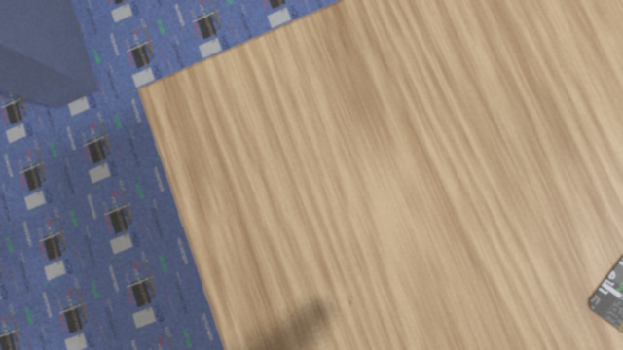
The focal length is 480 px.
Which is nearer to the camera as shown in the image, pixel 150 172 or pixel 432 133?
pixel 432 133

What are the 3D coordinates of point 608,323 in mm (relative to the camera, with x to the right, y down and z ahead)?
(99, 50, 161)

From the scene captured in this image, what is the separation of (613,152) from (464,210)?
0.177ft

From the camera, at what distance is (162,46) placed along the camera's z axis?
3.897 ft

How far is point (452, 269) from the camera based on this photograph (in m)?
0.170

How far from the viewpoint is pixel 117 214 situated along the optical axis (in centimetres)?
116.0

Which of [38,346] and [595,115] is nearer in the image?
[595,115]

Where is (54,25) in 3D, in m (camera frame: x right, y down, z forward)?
(-0.590, -0.344, 1.109)

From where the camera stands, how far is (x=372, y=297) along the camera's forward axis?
173 millimetres

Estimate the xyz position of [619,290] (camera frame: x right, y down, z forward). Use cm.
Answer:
(10.3, 3.8, 16.1)

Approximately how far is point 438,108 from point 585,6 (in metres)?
0.063

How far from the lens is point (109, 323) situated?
3.721 ft

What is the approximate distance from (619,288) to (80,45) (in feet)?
4.213

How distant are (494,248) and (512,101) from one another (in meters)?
0.053

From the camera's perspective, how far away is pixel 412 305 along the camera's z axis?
17.1 cm

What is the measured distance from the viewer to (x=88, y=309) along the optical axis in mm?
1146

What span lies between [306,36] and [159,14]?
113.3 cm

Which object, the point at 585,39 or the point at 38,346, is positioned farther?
the point at 38,346

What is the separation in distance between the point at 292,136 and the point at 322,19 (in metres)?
0.047

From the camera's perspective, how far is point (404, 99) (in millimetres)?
179

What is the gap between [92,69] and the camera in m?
1.210
